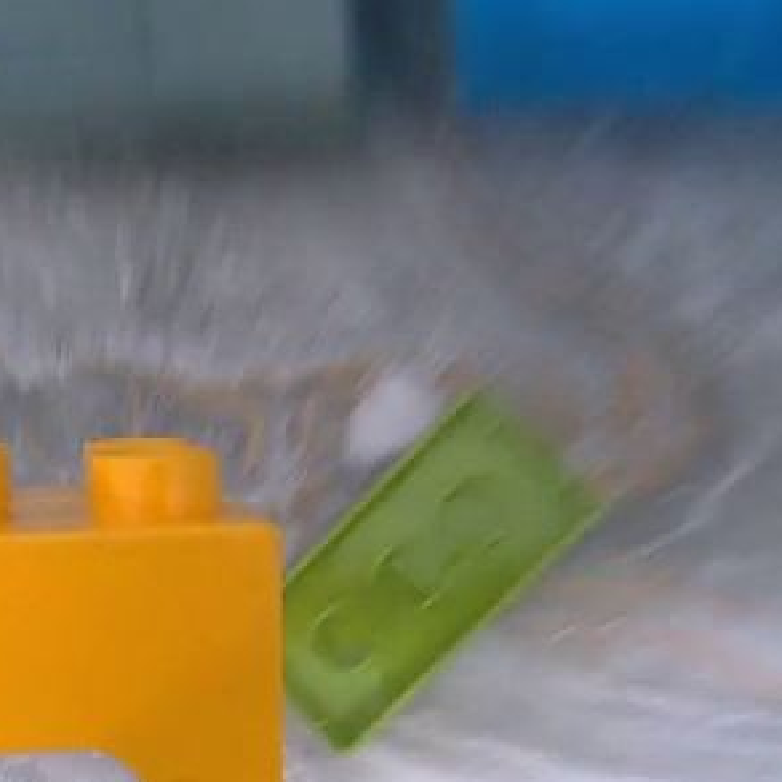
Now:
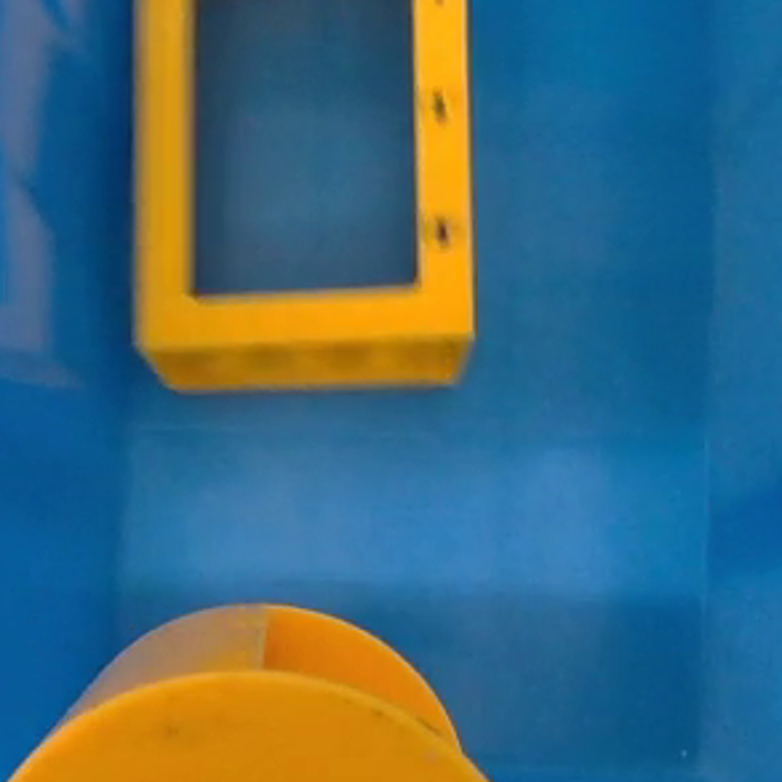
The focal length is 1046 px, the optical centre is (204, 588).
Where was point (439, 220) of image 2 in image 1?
out of view
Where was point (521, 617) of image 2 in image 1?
out of view
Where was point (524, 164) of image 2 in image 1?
out of view
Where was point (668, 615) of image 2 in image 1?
out of view
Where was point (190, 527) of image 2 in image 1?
out of view
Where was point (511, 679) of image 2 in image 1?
out of view
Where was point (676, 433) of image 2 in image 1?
out of view
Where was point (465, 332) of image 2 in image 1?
out of view
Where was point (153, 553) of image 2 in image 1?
out of view
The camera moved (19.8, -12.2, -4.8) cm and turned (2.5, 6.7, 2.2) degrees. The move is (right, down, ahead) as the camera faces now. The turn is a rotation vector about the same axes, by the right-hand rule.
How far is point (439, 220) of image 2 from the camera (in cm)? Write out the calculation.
Same point in image 1: out of view, so can't triangulate
Estimated depth ≈ 19.6 cm
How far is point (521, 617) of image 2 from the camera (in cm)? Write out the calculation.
Same point in image 1: out of view, so can't triangulate
Estimated depth ≈ 22.1 cm
